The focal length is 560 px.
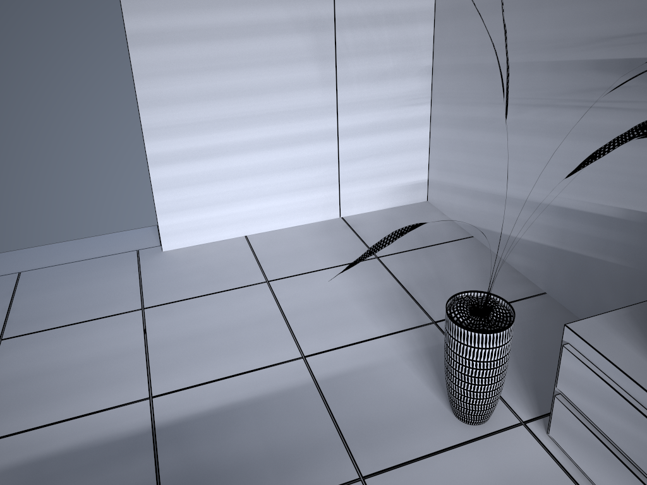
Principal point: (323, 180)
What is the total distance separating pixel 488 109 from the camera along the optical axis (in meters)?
2.83

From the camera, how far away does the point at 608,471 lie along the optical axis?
5.20ft

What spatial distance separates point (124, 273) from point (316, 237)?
1057 mm

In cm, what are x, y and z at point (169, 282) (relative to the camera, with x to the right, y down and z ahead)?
(-78, 52, 282)

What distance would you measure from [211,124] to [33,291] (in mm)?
1220

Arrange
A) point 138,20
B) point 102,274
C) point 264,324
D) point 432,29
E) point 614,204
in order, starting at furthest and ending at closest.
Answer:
point 432,29, point 102,274, point 138,20, point 264,324, point 614,204

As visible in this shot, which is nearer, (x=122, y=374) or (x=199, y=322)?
(x=122, y=374)

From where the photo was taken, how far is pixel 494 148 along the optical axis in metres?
2.83

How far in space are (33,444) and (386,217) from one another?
2.15m

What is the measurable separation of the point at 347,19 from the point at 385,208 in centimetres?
120

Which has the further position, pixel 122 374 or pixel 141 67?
pixel 141 67

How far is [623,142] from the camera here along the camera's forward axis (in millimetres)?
1551

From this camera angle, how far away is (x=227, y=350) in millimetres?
2327

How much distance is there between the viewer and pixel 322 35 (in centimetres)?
298

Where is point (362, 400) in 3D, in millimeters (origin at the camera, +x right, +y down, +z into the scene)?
(145, 807, 2041)

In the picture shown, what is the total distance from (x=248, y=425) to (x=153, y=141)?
1539 millimetres

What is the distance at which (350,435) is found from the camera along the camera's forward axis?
1898 mm

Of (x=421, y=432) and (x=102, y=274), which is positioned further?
(x=102, y=274)

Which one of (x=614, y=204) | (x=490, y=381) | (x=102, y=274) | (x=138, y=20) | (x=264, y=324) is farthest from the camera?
(x=102, y=274)

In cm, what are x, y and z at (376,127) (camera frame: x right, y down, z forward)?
(31, -32, 329)

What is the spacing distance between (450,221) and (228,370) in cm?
167

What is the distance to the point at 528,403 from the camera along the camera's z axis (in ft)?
6.56

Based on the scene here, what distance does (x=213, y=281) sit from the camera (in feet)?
9.23
